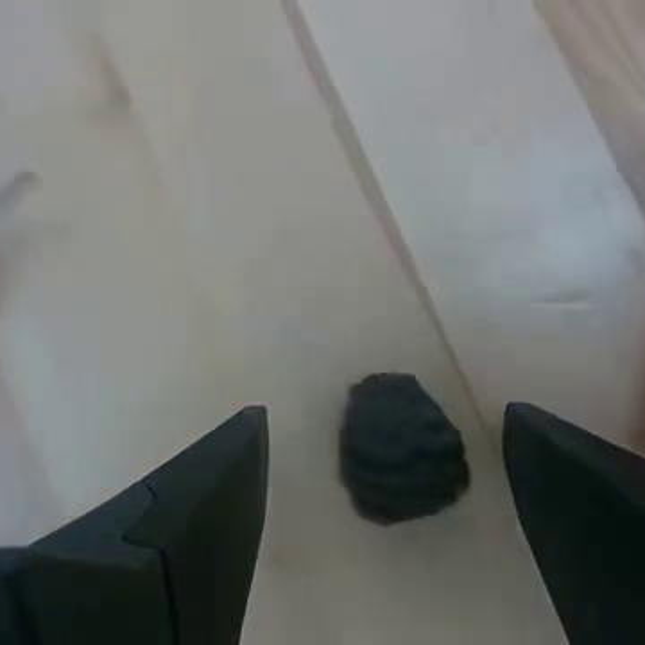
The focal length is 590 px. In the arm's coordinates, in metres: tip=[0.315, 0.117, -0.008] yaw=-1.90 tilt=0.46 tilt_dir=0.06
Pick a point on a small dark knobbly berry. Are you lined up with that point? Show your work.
Small dark knobbly berry: at (402, 450)
Going straight down, the gripper lands at: (389, 421)
Offset right in the picture ~ 0.003 m
Offset up in the picture ~ -0.005 m
Picture right, in the arm's axes = (cos(yaw), sin(yaw)) = (cos(-1.90), sin(-1.90)) = (-0.323, -0.946)
Picture up, in the arm's axes = (-sin(yaw), cos(yaw)) = (0.946, -0.323)
Move = offset right * picture right + offset up * picture up = 0.003 * (-0.323, -0.946) + (-0.005) * (0.946, -0.323) = (-0.006, -0.001) m
New position = tip + move = (0.315, 0.117) + (-0.006, -0.001) = (0.309, 0.116) m
Length of the move = sqrt((-0.006)**2 + (-0.001)**2) = 0.006 m
Lined up (within 0.02 m)? 0.006 < 0.02, so yes
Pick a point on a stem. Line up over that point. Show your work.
Stem: at (0, 199)
Going straight down, the gripper lands at: (389, 421)
Offset right in the picture ~ -0.090 m
Offset up in the picture ~ 0.049 m
Picture right, in the arm's axes = (cos(yaw), sin(yaw)) = (cos(-1.90), sin(-1.90)) = (-0.323, -0.946)
Picture up, in the arm's axes = (-sin(yaw), cos(yaw)) = (0.946, -0.323)
Move = offset right * picture right + offset up * picture up = -0.090 * (-0.323, -0.946) + 0.049 * (0.946, -0.323) = (0.075, 0.069) m
New position = tip + move = (0.315, 0.117) + (0.075, 0.069) = (0.390, 0.186) m
Length of the move = sqrt(0.075**2 + 0.069**2) = 0.102 m
Lined up before the move (within 0.02 m)? 0.102 >= 0.02, so no
